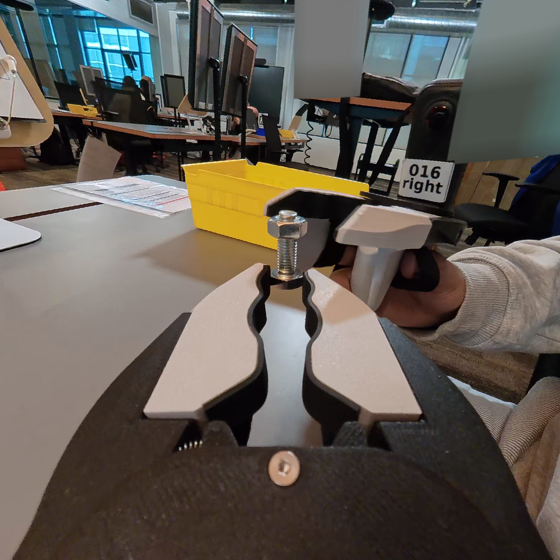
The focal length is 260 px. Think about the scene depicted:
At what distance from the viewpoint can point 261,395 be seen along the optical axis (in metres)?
0.077

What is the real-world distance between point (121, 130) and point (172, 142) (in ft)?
1.289

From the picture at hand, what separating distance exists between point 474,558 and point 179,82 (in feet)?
13.296

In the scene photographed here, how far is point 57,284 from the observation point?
29.7 centimetres

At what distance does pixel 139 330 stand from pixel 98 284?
0.338ft

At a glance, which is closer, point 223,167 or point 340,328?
point 340,328

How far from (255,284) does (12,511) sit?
0.551 feet

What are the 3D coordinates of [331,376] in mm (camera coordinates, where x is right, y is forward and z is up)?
(14, 71, -27)

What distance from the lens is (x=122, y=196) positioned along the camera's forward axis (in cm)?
61.0

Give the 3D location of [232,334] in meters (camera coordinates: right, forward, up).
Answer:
(-0.015, 0.086, -0.018)

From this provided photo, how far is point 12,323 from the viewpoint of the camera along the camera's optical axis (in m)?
0.242

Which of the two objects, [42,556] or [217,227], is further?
[217,227]

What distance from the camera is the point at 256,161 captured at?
4046mm

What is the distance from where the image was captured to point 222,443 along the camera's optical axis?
56mm

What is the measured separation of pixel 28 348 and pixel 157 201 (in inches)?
17.83

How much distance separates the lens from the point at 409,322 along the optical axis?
0.229 metres

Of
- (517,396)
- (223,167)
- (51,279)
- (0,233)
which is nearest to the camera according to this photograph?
(51,279)

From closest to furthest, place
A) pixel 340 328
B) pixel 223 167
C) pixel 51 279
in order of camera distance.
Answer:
pixel 340 328, pixel 51 279, pixel 223 167

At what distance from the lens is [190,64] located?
94.3cm

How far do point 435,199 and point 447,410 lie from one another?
19.6 cm

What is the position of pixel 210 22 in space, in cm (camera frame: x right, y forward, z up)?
(-24.0, 96.7, 90.0)

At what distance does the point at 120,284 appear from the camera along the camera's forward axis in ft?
1.019
